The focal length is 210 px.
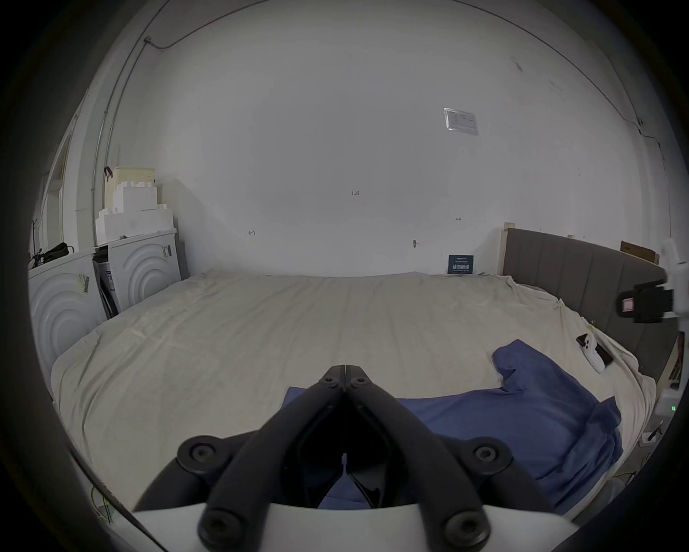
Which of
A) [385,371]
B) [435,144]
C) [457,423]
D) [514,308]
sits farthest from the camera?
[435,144]

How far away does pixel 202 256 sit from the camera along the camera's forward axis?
1256 mm

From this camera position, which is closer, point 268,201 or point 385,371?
point 385,371

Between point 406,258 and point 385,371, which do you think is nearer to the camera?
point 385,371

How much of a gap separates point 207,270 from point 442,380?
60.11 inches

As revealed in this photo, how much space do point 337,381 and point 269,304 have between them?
0.712 meters

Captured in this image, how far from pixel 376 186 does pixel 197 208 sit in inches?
47.52

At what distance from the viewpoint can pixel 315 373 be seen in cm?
40.5

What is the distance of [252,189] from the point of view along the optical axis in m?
1.110

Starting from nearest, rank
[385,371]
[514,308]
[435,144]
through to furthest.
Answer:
[385,371] → [514,308] → [435,144]

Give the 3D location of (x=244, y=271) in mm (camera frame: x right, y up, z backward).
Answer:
(-656, 32, -1257)

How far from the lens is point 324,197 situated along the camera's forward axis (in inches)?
43.35

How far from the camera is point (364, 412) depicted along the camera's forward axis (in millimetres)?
71

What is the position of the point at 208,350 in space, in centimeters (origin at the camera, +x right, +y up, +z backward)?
(-35.9, -19.7, -44.6)

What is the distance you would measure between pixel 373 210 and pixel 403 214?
16.8cm

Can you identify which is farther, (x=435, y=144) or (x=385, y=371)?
(x=435, y=144)

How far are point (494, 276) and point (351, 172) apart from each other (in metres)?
1.009

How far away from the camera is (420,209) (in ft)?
3.540

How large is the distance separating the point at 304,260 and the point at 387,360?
88.0cm

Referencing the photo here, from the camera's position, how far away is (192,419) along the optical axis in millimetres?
246

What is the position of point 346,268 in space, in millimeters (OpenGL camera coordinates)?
(10, 42, -1201)

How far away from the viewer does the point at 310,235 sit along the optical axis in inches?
45.86

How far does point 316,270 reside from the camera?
1.217 meters
